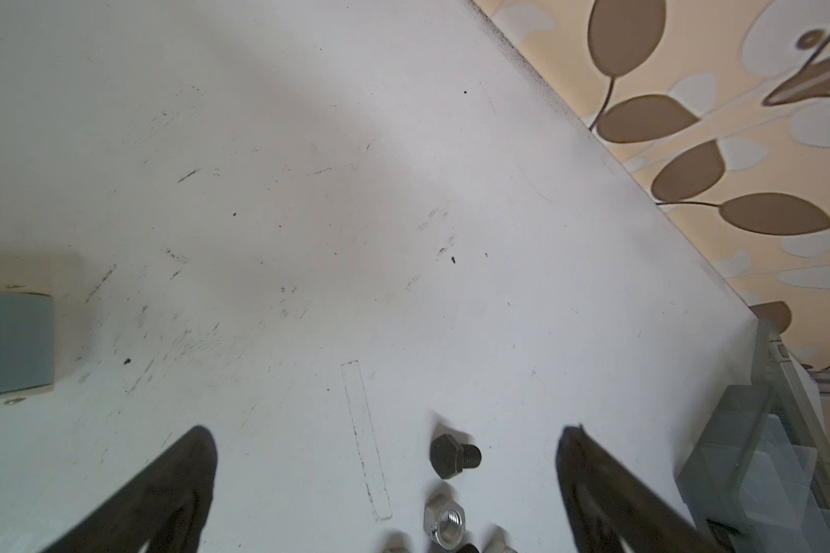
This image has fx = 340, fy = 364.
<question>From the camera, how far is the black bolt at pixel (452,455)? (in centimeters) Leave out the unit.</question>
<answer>22.1</answer>
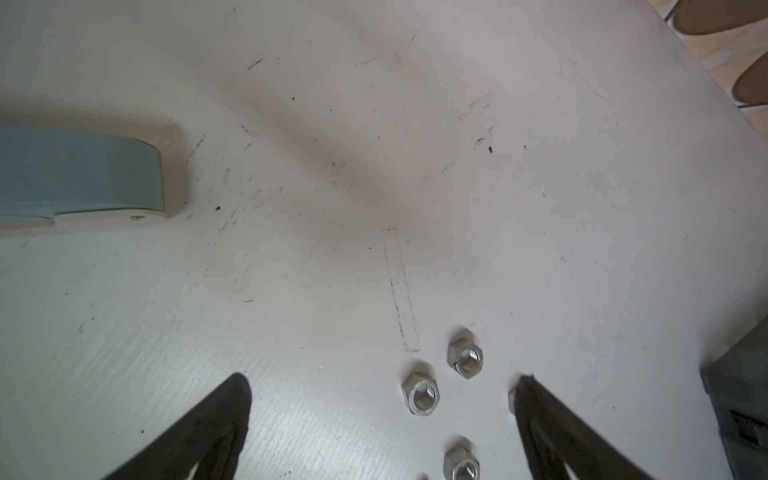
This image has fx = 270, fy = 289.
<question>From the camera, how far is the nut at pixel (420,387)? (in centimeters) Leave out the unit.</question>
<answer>19.8</answer>
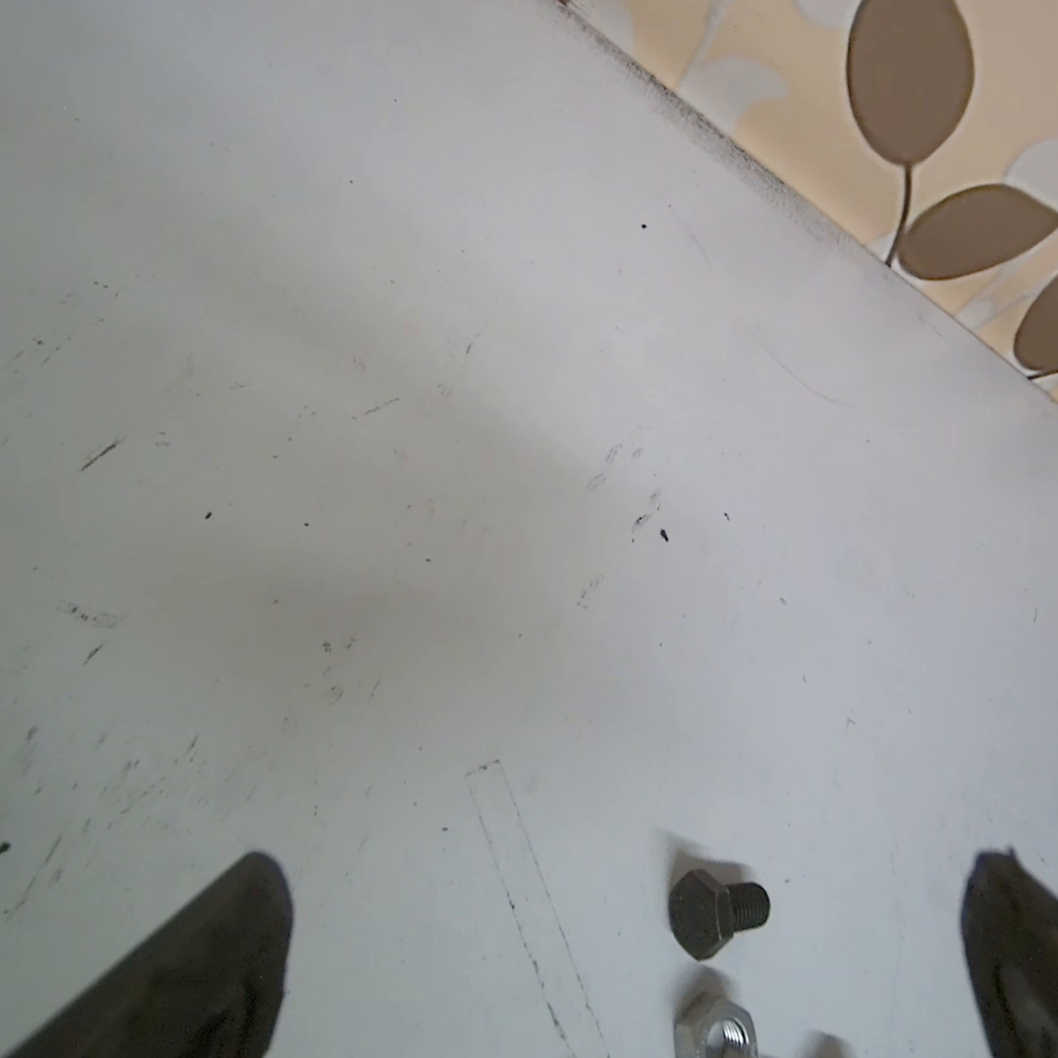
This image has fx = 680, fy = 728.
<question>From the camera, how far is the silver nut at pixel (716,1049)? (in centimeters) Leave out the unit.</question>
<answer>21.5</answer>
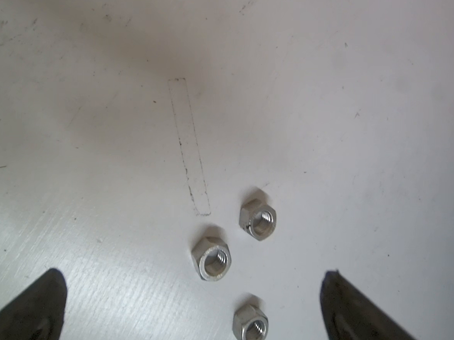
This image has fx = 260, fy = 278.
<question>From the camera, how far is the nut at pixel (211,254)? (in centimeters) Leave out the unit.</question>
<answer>17.9</answer>
